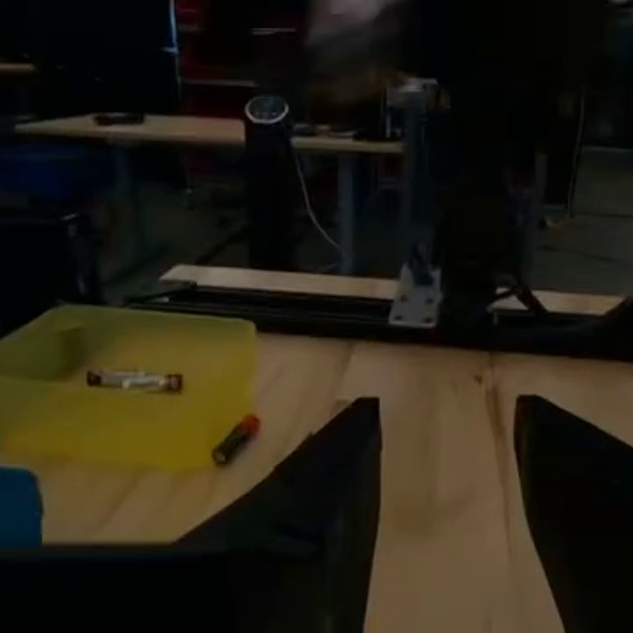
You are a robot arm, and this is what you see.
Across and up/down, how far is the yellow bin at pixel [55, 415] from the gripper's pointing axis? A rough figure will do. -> Left: 25 cm, then down: 14 cm.
